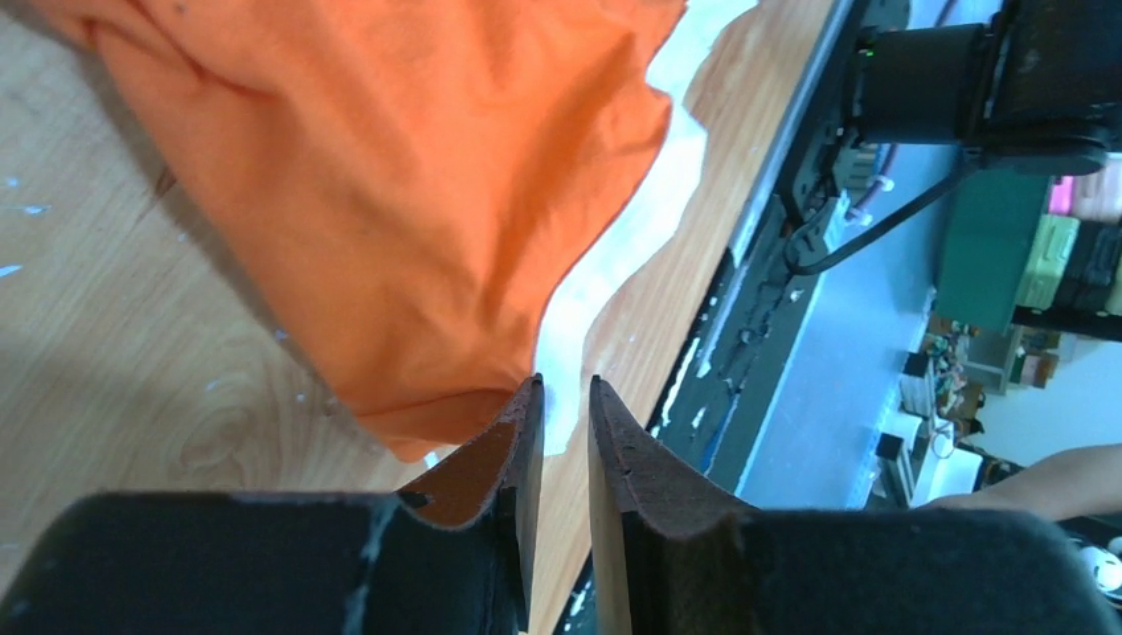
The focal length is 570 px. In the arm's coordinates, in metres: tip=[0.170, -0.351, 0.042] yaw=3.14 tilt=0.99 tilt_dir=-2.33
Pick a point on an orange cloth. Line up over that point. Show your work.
Orange cloth: at (410, 142)
Going straight down, the gripper lands at: (478, 359)
Gap right in the image ≈ -0.033 m
Gap up in the image ≈ 0.060 m
Image right, in the arm's axes = (cos(yaw), sin(yaw)) = (cos(3.14), sin(3.14)) = (-1.000, 0.002)
Image up, in the arm's axes = (-sin(yaw), cos(yaw)) = (-0.002, -1.000)
Move = gap right * image right + gap up * image up = -0.033 * (-1.000, 0.002) + 0.060 * (-0.002, -1.000) = (0.033, -0.060) m
Goal = tip + move = (0.170, -0.351) + (0.033, -0.060) = (0.203, -0.411) m
Length of the move = sqrt(0.033^2 + (-0.060)^2) = 0.068 m
Already lined up (within 0.02 m)? 0.068 >= 0.02, so no
